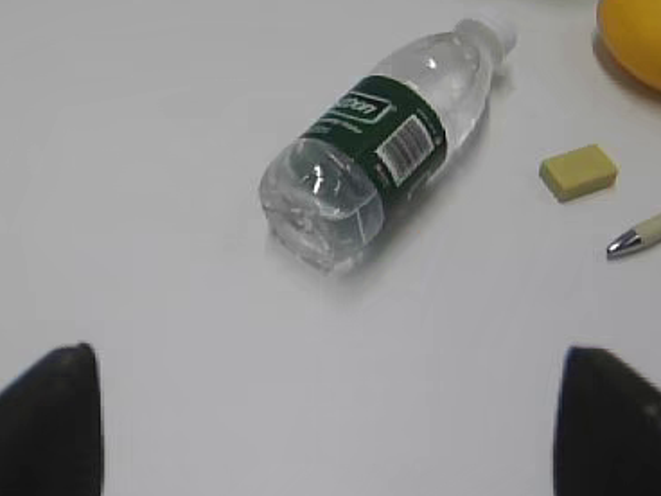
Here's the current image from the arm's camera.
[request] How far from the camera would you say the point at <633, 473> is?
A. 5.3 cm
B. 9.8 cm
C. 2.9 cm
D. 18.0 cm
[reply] B.
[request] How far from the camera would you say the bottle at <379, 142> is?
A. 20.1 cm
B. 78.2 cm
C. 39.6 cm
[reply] C.
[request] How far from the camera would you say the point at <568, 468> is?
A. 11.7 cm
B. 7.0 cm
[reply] A.
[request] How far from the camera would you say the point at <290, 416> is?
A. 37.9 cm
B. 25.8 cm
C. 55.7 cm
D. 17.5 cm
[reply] A.
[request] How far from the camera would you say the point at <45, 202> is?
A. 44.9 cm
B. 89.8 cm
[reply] A.
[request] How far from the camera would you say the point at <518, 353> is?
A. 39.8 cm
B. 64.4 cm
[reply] A.
